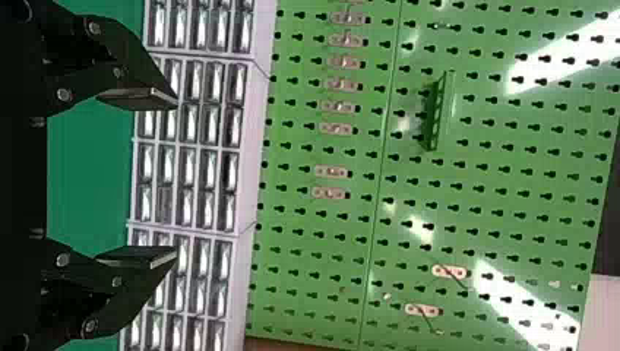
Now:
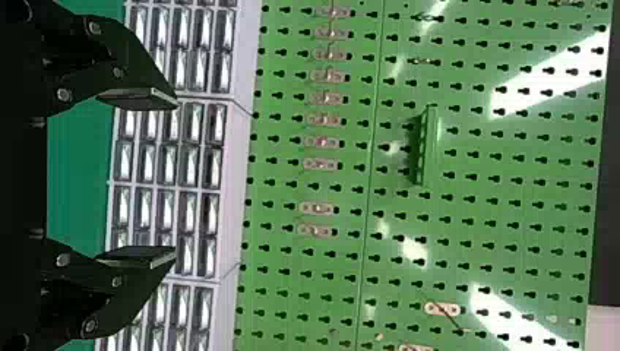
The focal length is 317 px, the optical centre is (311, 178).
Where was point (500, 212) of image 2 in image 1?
[512, 181]
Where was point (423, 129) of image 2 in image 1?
[439, 95]
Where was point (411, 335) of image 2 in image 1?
[417, 295]
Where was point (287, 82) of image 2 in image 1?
[305, 46]
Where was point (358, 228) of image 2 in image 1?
[371, 192]
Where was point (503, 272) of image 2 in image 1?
[510, 239]
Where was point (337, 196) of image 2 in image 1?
[351, 161]
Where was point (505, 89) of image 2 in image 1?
[525, 57]
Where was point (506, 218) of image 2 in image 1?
[517, 186]
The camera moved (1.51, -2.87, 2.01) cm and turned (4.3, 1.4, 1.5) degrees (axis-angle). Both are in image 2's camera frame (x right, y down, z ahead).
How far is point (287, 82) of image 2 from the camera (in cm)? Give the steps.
In image 1: (305, 46)
Lens distortion: small
With the camera's turn undone = (305, 46) rotated by (-4.3, -1.4, -1.5) degrees = (294, 73)
Shift in y = 73 − 82 = -9 px, too small to triangulate
Estimated depth ≈ 72.5 cm
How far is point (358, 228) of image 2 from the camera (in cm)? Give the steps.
In image 1: (371, 192)
Lens distortion: small
With the camera's turn undone = (371, 192) rotated by (-4.3, -1.4, -1.5) degrees = (364, 214)
Shift in y = 214 − 228 = -14 px
Pixels from centre = 214 − 178 = 36 px
Depth = (focal length × move down − pixels from centre × move ahead) / shift = (317 × (-2.87) − 36 × 2.01) / (-14) = (-909.79 − 72.36) / (-14) = -982.15 / (-14) = 70.2 cm
